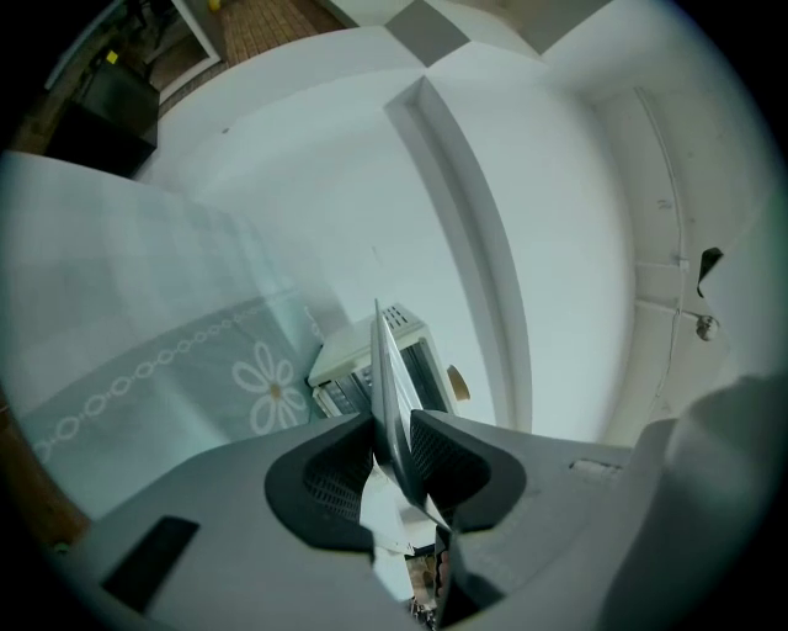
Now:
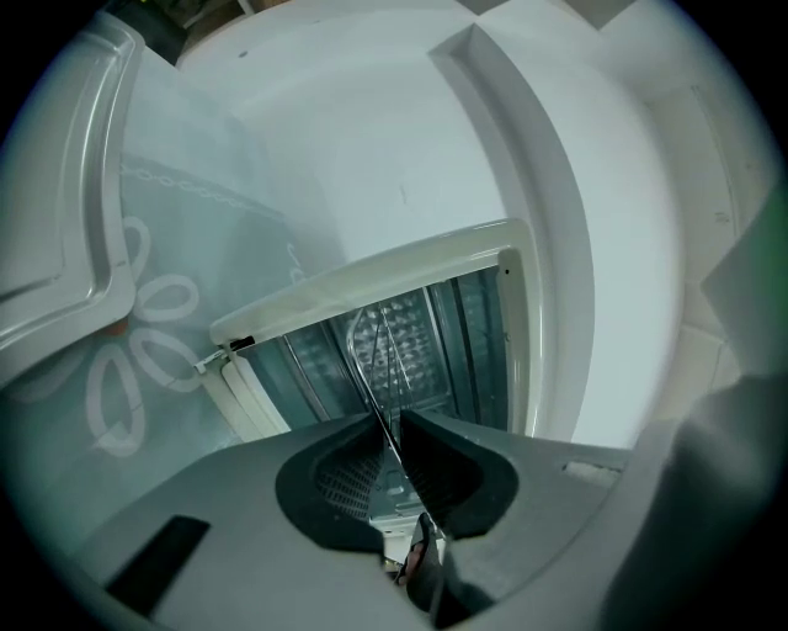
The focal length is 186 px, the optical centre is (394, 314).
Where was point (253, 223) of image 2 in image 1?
[289, 307]
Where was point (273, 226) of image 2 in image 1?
[295, 299]
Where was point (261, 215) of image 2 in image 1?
[289, 296]
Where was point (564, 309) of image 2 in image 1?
[503, 319]
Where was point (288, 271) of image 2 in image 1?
[310, 328]
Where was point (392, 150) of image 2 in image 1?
[364, 220]
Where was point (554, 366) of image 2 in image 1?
[503, 360]
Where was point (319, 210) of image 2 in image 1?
[316, 272]
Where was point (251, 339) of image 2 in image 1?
[329, 380]
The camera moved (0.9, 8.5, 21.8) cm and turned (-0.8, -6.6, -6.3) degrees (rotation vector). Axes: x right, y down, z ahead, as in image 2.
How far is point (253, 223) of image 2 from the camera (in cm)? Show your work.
Same point in image 1: (289, 307)
Lens distortion: too large to triangulate
Depth by eye ≈ 22.1 cm
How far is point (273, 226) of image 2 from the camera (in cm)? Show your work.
Same point in image 1: (295, 299)
Lens distortion: too large to triangulate
Depth by eye ≈ 28.4 cm
